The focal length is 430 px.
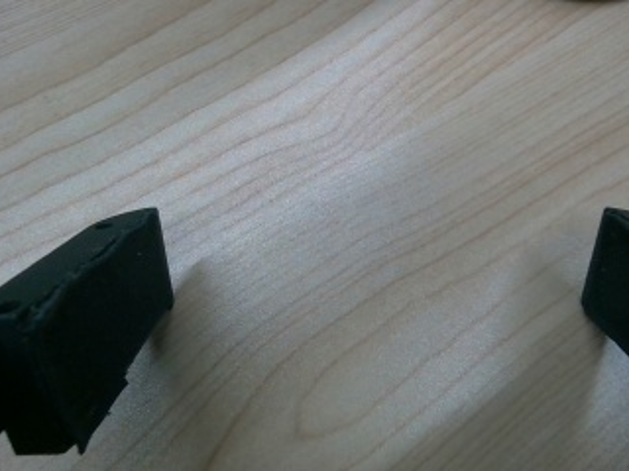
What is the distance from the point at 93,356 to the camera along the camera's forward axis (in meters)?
0.065

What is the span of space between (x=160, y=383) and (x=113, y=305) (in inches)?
1.24

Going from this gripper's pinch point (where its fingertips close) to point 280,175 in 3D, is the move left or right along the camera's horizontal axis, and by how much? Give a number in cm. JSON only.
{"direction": "left", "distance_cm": 2.7}

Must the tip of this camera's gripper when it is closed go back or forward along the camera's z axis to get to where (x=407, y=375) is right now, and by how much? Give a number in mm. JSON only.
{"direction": "back", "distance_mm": 20}

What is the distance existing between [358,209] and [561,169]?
54mm

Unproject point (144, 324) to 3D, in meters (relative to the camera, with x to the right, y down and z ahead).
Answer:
(-0.030, 0.016, 0.079)

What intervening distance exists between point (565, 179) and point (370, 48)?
2.60 inches

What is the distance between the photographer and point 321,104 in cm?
11.8

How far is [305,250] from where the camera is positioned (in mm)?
103

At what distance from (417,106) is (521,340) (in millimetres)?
66

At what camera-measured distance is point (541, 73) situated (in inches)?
4.64

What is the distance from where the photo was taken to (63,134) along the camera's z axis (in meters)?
0.119

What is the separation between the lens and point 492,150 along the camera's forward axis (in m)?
0.110

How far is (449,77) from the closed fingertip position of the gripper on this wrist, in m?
0.052

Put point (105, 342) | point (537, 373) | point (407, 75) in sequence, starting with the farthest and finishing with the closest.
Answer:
1. point (407, 75)
2. point (537, 373)
3. point (105, 342)

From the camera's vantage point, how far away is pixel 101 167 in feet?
0.376

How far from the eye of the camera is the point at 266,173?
111mm

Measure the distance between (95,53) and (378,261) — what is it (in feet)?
0.336

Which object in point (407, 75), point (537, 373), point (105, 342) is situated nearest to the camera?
point (105, 342)

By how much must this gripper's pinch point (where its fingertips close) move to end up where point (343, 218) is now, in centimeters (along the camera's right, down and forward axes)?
(-1.2, -0.6, -0.5)

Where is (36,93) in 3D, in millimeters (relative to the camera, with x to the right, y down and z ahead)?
(-77, -40, 125)

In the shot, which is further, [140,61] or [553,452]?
[140,61]

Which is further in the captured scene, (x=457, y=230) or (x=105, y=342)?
(x=457, y=230)

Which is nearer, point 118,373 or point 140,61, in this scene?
point 118,373

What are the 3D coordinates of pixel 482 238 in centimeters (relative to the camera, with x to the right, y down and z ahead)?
(4.1, 0.1, 10.1)

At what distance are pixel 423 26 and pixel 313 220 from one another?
0.071 meters

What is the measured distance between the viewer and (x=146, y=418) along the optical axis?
0.300 ft
